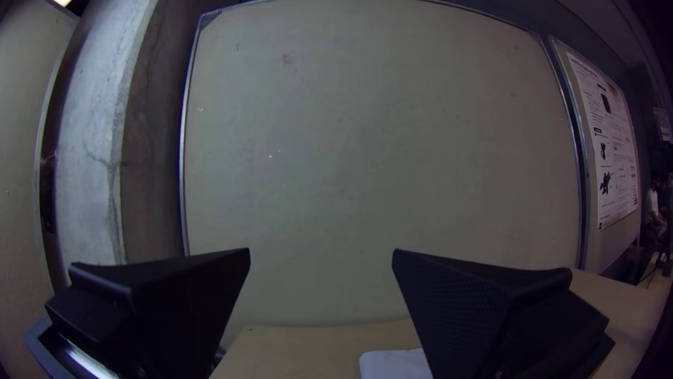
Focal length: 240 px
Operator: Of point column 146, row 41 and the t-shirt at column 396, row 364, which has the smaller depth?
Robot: the t-shirt at column 396, row 364
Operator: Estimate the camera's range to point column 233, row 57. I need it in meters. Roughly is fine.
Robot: 0.64 m
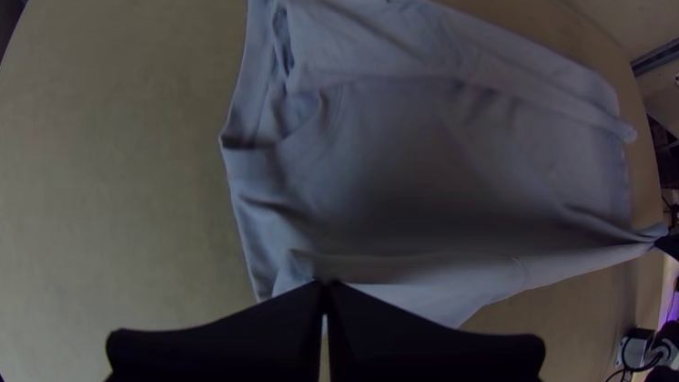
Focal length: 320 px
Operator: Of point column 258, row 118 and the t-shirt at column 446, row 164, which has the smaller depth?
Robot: point column 258, row 118
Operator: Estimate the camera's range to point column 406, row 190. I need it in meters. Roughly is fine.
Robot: 0.26 m
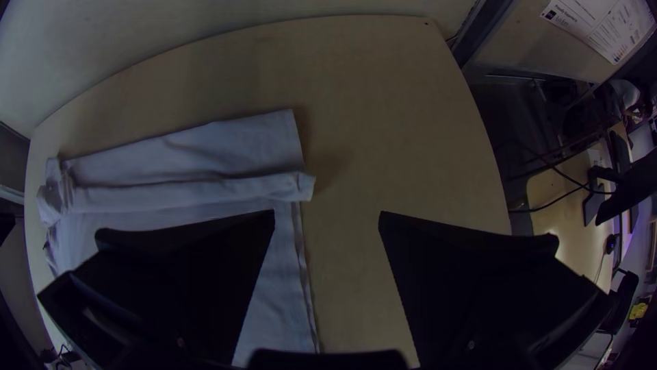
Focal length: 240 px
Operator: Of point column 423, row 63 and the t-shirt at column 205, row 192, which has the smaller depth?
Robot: the t-shirt at column 205, row 192
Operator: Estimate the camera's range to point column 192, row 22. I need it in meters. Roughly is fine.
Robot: 0.31 m
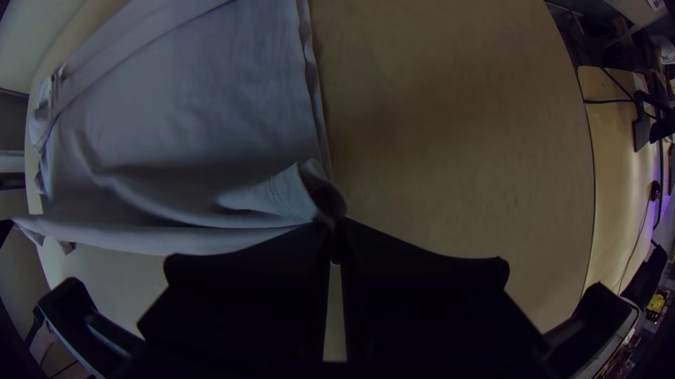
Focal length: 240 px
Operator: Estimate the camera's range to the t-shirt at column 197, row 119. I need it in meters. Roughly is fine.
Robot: 0.17 m
